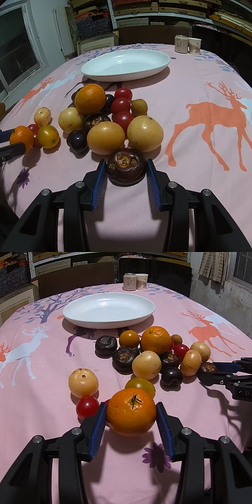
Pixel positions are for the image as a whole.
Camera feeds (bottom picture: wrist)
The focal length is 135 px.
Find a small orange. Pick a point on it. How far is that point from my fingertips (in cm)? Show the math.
Where the fingertips would meet: at (130, 407), depth: about 13.1 cm
Small orange: at (131, 411), depth: about 10.2 cm
Ahead = object depth - fingertip depth = 10.2 - 13.1 = -2.9 cm
Right of the fingertips: about 0.1 cm
Down from the fingertips: about -0.5 cm
Distance = sqrt(ahead^2 + right^2 + down^2) = sqrt((-2.9)^2 + 0.1^2 + (-0.5)^2) = 2.9 cm
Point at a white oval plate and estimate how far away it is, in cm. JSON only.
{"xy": [109, 310], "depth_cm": 37.0}
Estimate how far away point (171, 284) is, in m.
1.372
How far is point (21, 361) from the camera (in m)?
0.215
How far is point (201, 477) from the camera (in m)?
0.040
